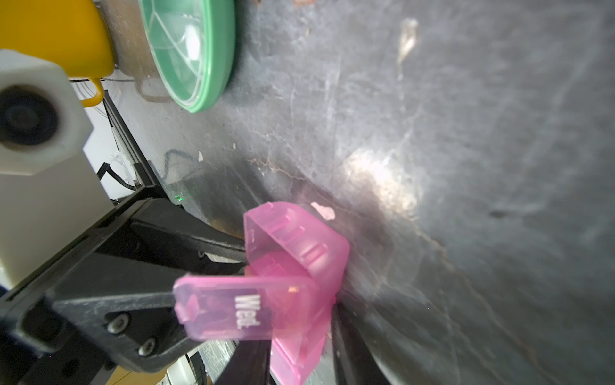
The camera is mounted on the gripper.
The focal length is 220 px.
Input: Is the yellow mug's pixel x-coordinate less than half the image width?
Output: yes
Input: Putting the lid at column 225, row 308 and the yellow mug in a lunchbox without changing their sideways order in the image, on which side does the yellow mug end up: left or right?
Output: left
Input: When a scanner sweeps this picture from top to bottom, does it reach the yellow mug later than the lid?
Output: no
